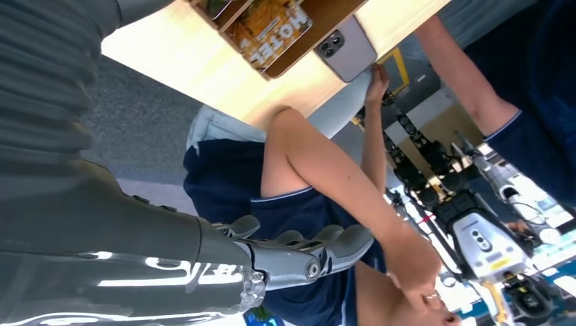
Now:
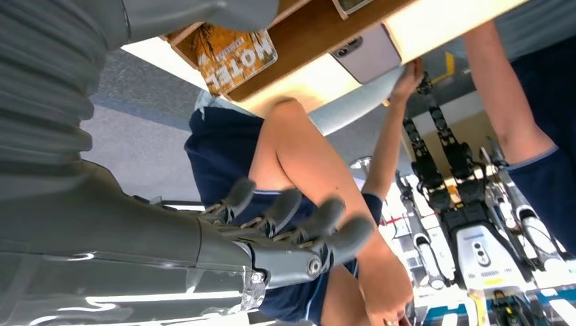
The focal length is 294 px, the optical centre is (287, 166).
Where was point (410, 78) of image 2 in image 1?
[379, 84]
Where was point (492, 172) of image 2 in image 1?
[468, 163]
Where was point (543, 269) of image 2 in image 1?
[540, 240]
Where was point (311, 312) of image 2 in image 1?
[347, 316]
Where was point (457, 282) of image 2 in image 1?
[466, 274]
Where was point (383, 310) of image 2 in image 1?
[418, 283]
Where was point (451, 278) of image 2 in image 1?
[460, 272]
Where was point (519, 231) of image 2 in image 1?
[507, 210]
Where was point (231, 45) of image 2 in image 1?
[269, 26]
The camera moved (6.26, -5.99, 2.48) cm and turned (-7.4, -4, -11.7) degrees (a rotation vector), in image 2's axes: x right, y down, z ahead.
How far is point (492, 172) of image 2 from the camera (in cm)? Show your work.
Same point in image 1: (468, 163)
Lens distortion: small
With the camera's turn undone = (468, 163) rotated by (7.4, 4, 11.7) degrees = (498, 165)
Disparity in y = 165 - 172 = -7 px, too small to triangulate
Depth ≈ 225.8 cm
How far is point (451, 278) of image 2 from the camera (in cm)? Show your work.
Same point in image 1: (460, 272)
Lens distortion: small
With the camera's turn undone = (460, 272) rotated by (7.4, 4, 11.7) degrees = (458, 269)
Disparity in y = 269 - 278 = -9 px, too small to triangulate
Depth ≈ 205.3 cm
